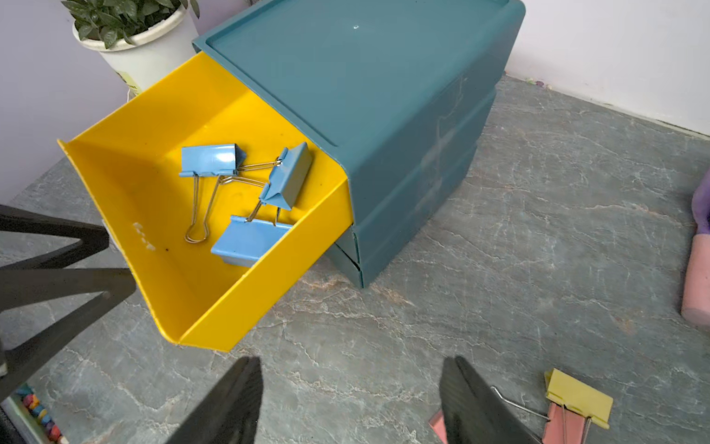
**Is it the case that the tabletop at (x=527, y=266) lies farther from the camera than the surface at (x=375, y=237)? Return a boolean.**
True

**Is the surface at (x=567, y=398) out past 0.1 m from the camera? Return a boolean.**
True

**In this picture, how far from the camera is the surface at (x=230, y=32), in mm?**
Around 249 mm.

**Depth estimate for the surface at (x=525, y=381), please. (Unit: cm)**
Around 32.8 cm.

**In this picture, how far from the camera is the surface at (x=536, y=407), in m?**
Around 0.319 m.

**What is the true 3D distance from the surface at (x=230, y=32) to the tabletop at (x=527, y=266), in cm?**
Around 38.7 cm.

